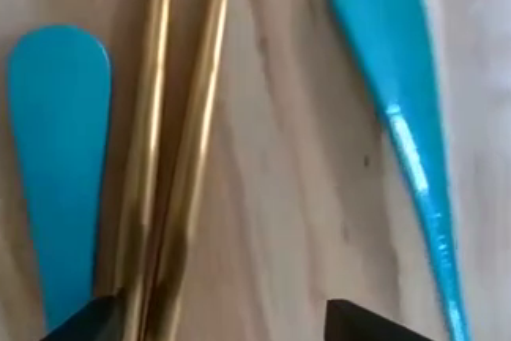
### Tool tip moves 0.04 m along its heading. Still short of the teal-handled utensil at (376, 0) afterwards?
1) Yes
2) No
2

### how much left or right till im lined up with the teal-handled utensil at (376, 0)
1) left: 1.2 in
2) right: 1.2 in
2

